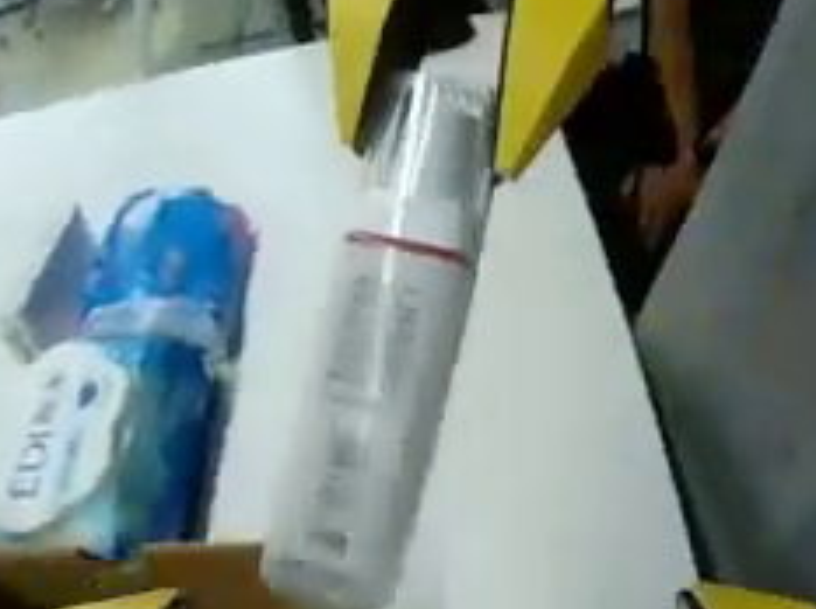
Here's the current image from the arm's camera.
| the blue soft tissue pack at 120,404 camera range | 0.327 metres |
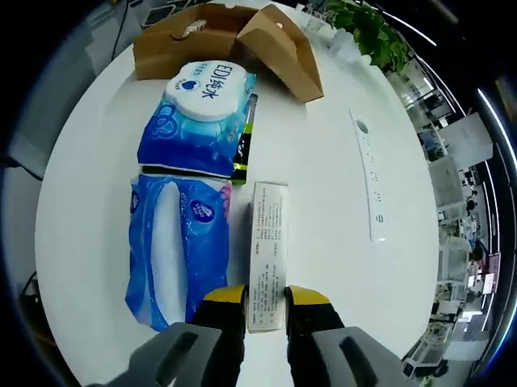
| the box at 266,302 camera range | 0.103 metres |
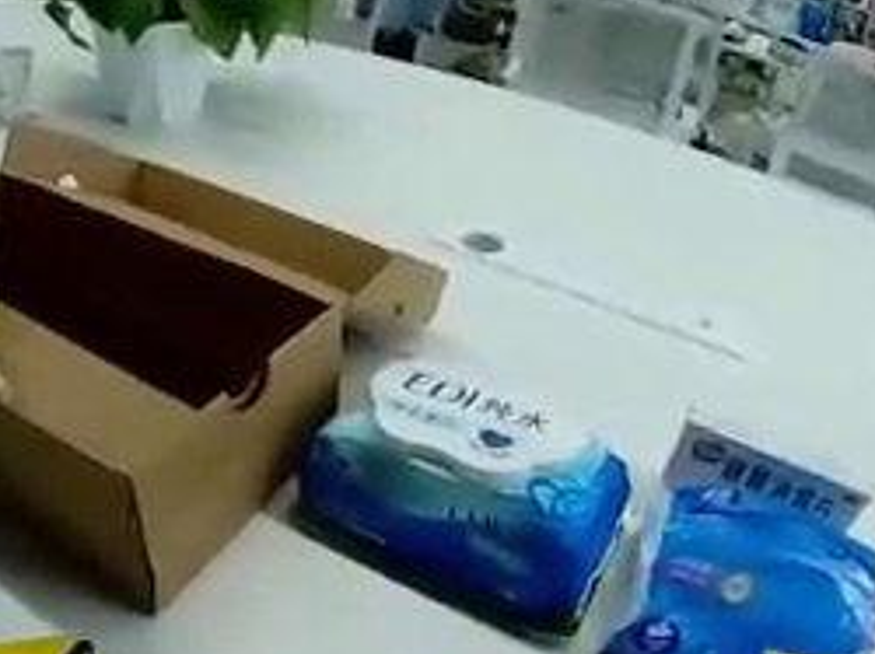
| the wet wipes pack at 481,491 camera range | 0.314 metres |
